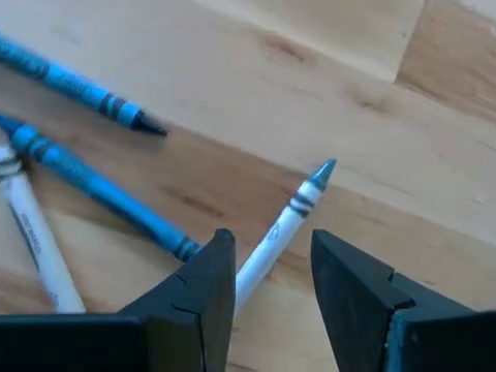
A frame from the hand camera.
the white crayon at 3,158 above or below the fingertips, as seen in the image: Above.
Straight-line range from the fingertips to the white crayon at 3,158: 3.8 in.
